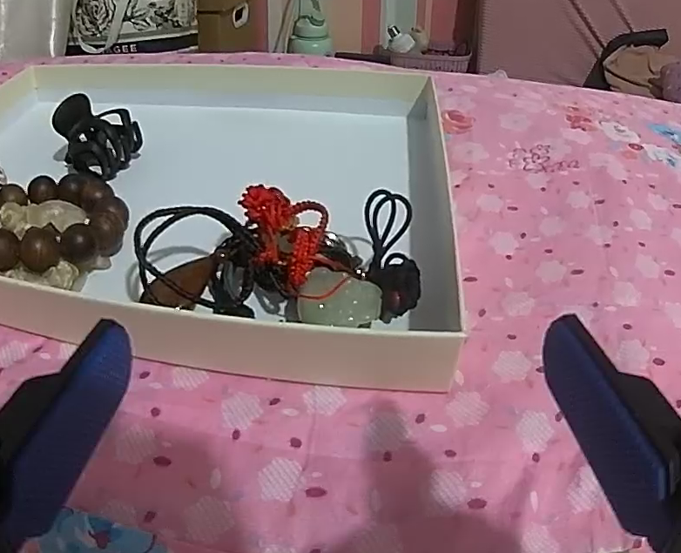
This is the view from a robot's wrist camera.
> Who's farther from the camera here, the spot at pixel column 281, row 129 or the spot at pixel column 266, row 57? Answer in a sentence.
The spot at pixel column 266, row 57 is the more distant one.
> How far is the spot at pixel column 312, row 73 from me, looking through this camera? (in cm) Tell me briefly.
Close to 35.7 cm.
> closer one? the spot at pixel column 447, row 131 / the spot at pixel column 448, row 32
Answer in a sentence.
It looks like the spot at pixel column 447, row 131 is nearer.
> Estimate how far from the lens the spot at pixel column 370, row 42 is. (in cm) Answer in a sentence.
It's roughly 124.3 cm from the lens.
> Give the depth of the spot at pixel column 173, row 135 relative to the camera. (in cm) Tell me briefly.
Maybe 34.4 cm.
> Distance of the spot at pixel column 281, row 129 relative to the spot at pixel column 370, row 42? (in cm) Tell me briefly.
Close to 102.0 cm.
